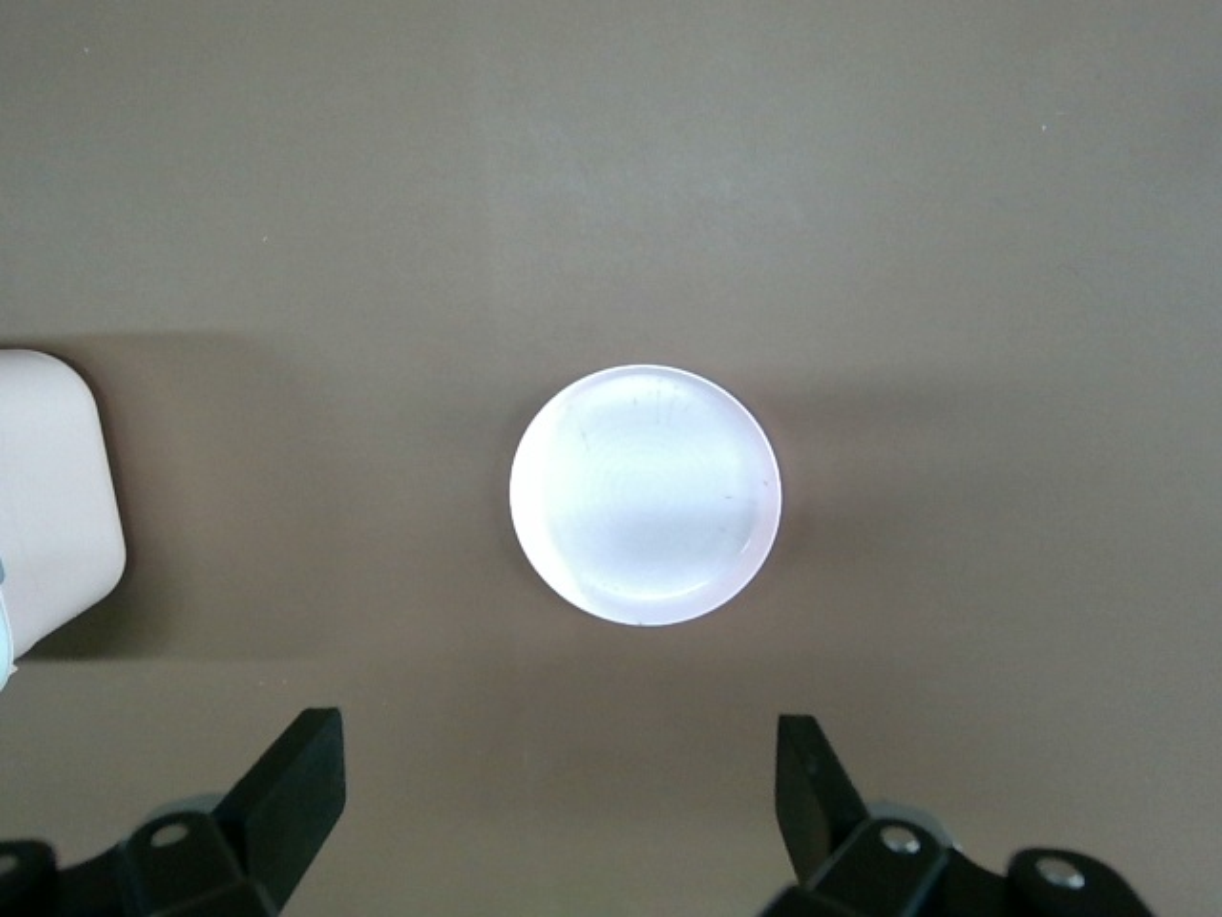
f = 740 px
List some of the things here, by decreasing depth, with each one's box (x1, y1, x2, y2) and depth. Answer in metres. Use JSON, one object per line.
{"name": "white round plate", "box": [510, 365, 781, 625], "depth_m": 0.515}
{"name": "white plastic container", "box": [0, 350, 126, 688], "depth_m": 0.484}

